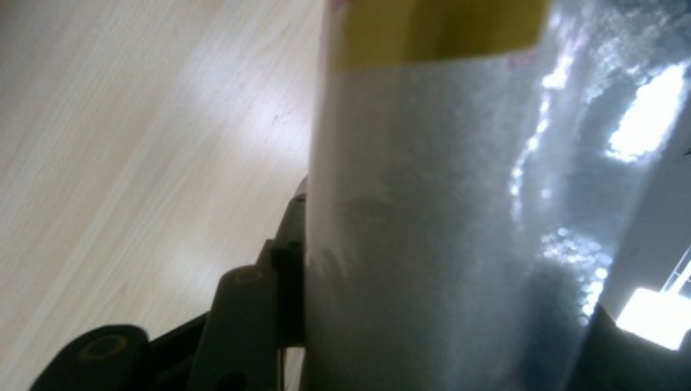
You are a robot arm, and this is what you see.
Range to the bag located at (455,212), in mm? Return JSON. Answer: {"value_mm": 57}
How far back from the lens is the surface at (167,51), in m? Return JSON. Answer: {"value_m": 0.19}
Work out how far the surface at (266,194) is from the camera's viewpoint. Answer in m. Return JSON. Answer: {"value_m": 0.32}
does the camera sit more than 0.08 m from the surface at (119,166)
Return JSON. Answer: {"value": true}
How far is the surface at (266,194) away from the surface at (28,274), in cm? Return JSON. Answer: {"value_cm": 17}
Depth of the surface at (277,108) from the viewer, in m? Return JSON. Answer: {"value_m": 0.27}
